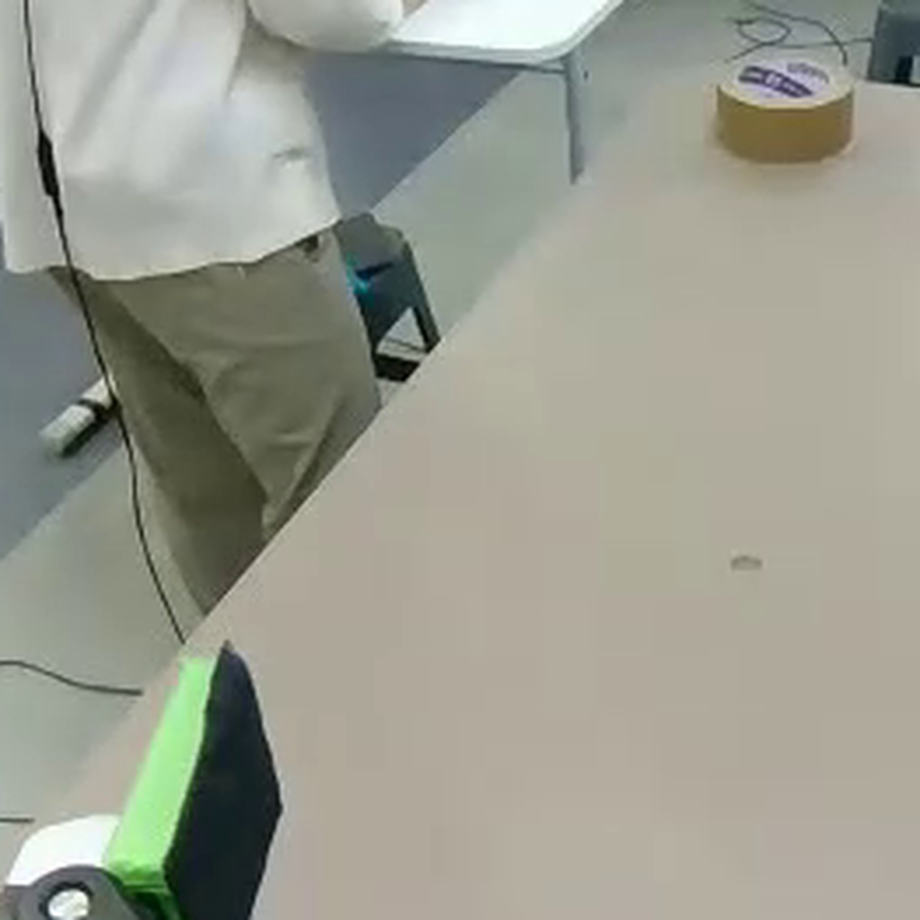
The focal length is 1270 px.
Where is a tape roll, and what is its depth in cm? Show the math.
Pixel: (785, 106)
Endpoints: (718, 111), (851, 111)
Size in pixels = 851 - 718 = 133 px
Actual size ≈ 10.6 cm
Distance from the camera = focal length × actual size / size in pixels = 1270 × 10.6 / 133 = 101.2 cm
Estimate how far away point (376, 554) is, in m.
0.66
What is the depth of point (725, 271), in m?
0.85
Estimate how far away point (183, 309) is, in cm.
116.3
